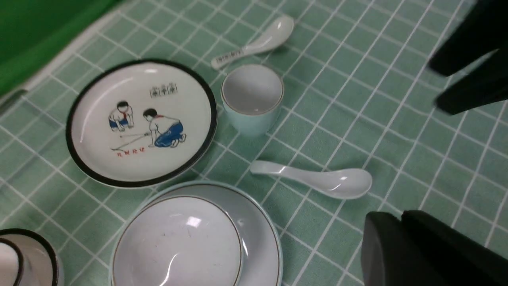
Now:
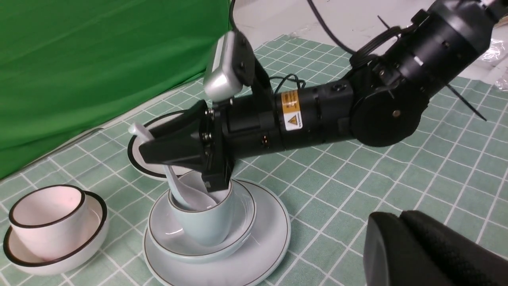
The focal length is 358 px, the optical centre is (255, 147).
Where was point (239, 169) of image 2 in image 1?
[214, 157]
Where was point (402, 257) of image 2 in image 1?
on the gripper
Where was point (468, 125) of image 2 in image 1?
hidden
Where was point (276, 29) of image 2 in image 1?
out of view
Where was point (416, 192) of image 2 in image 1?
[421, 184]
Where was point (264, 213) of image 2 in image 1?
[250, 233]
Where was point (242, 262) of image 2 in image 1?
out of view
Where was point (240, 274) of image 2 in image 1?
out of view
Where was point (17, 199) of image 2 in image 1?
out of view
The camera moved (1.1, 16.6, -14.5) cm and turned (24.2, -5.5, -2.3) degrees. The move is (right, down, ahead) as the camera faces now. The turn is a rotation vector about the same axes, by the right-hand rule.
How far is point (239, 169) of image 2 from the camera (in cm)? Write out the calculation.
In image 1: (214, 157)
Lens distortion: small
Corrected for the turn = (214, 157) rotated by (-24.2, 5.5, 2.3) degrees = (243, 318)
Disparity in y = 318 − 169 = 149 px
Pixels from centre = 318 − 147 = 171 px
Depth = (focal length × move down − pixels from centre × move ahead) ÷ disparity = (358 × 16.6 − 171 × (-14.5)) ÷ 149 = (5942.8 − (-2479.5)) ÷ 149 = 8422.3 ÷ 149 = 56.5 cm
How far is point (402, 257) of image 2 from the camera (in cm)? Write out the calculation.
In image 1: it moves with the camera, so can't triangulate
Depth by eye ≈ 9.0 cm
